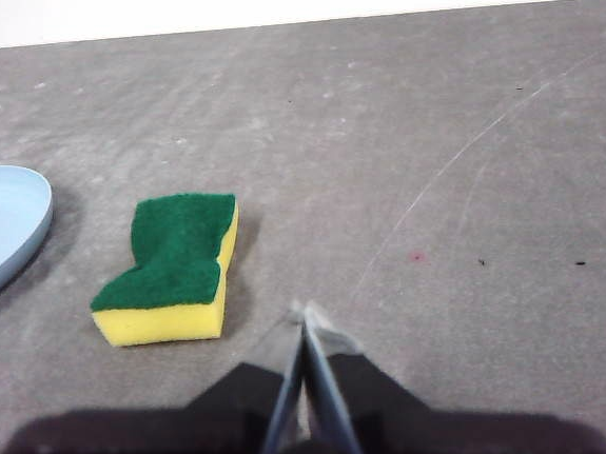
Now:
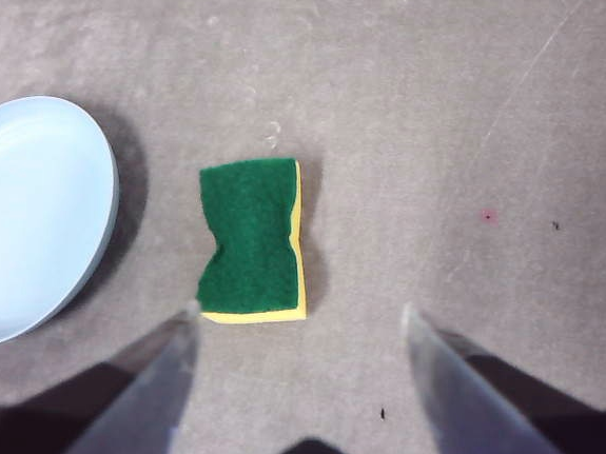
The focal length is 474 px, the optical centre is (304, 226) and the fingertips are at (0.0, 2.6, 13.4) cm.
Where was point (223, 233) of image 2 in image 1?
[147, 252]
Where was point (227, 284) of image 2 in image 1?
[137, 282]
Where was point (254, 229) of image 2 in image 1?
[181, 238]
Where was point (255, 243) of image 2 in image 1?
[179, 248]
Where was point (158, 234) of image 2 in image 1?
[71, 275]
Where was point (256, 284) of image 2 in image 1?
[171, 279]
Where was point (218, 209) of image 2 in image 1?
[148, 228]
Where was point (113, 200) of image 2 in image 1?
[36, 231]
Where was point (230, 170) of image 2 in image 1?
[169, 199]
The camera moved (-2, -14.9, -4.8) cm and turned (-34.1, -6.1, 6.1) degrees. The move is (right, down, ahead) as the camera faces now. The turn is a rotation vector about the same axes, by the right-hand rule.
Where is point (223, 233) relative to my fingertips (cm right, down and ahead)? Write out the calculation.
In image 1: (147, 252)
Lens distortion: small
With the camera's turn undone = (147, 252) rotated by (34.1, 6.1, -6.1) degrees = (171, -36)
Parallax in y = -36 - 233 = -269 px
Pixels from centre = -36 - 226 = -262 px
Depth = (focal length * move down - pixels from centre * move ahead) / parallax = (474 * (-14.9) - (-262) * (-4.8)) / (-269) = (-7062.6 - 1257.6) / (-269) = -8320.2 / (-269) = 30.9 cm
Right of the camera = (x - centre x) * depth / focal length = (223 - 304) * 30.9 / 474 = -5.3 cm
Down from the camera = (y - centre y) * depth / focal length = (233 - 226) * 30.9 / 474 = 0.5 cm
Offset = (right, down, depth) - fingertips = (-5.3, 0.5, 30.9) - (0.0, 2.6, 13.4) = (-5.3, -2.1, 17.5) cm
Would closing now pinch that exact spot? no
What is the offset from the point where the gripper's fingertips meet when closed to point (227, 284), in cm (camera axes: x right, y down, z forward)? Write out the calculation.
In image 1: (137, 282)
Lens distortion: small
With the camera's turn undone = (137, 282) rotated by (34.1, 6.1, -6.1) degrees = (170, 2)
Parallax in y = 2 - 284 = -282 px
Pixels from centre = 2 - 226 = -224 px
Depth = (focal length * move down - pixels from centre * move ahead) / parallax = (474 * (-14.9) - (-224) * (-4.8)) / (-282) = (-7062.6 - 1075.2) / (-282) = -8137.8 / (-282) = 28.9 cm
Right of the camera = (x - centre x) * depth / focal length = (227 - 304) * 28.9 / 474 = -4.7 cm
Down from the camera = (y - centre y) * depth / focal length = (284 - 226) * 28.9 / 474 = 3.5 cm
Offset = (right, down, depth) - fingertips = (-4.7, 3.5, 28.9) - (0.0, 2.6, 13.4) = (-4.7, 0.9, 15.5) cm
Would closing now pinch that exact spot? no
